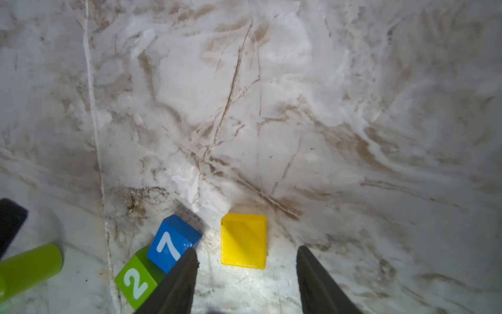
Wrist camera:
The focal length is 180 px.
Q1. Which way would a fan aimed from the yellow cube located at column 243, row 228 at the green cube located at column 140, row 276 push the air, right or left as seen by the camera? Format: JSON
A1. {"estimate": "left"}

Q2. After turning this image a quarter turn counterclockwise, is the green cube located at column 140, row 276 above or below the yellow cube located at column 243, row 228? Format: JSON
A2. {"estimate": "below"}

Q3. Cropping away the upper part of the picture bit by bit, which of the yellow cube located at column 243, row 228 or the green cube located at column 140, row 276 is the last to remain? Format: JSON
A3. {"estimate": "the green cube"}

